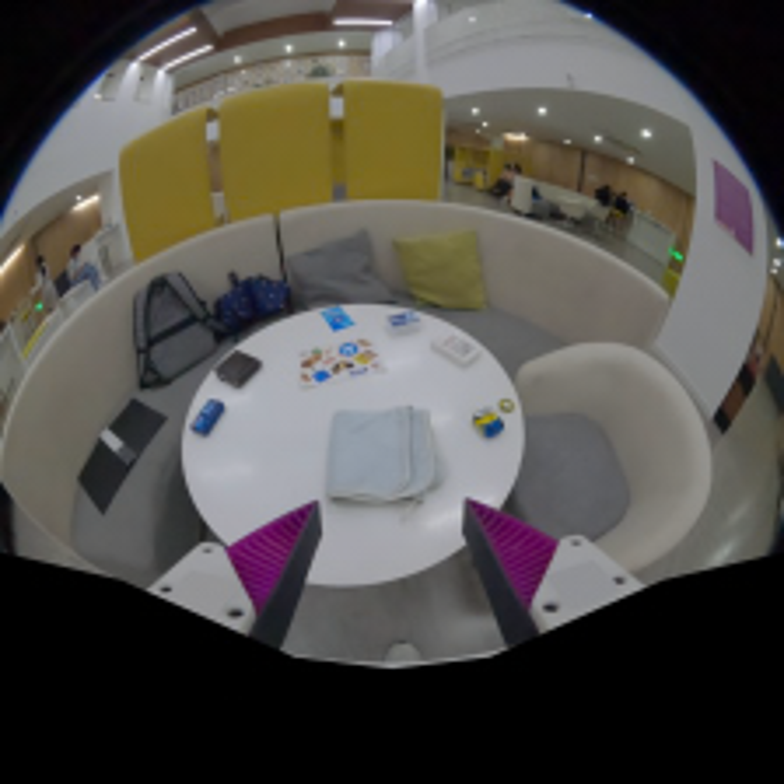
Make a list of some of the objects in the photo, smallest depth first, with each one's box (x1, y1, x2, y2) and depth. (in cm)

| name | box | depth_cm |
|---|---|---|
| folded light blue cloth | [326, 406, 438, 504] | 58.7 |
| blue card packet | [192, 399, 224, 438] | 64.4 |
| dark brown wallet | [217, 350, 262, 388] | 74.9 |
| gray pillow | [508, 413, 630, 539] | 75.9 |
| white box | [430, 332, 480, 368] | 79.6 |
| sticker sheet | [301, 340, 385, 388] | 79.7 |
| white box | [385, 312, 420, 336] | 86.5 |
| blue card packet | [322, 308, 354, 332] | 93.3 |
| gray backpack | [133, 273, 228, 388] | 108.3 |
| dark blue bag | [214, 273, 256, 336] | 122.0 |
| dark blue bag | [248, 276, 290, 318] | 132.8 |
| gray pillow | [287, 231, 396, 308] | 136.4 |
| yellow pillow | [396, 231, 486, 312] | 138.8 |

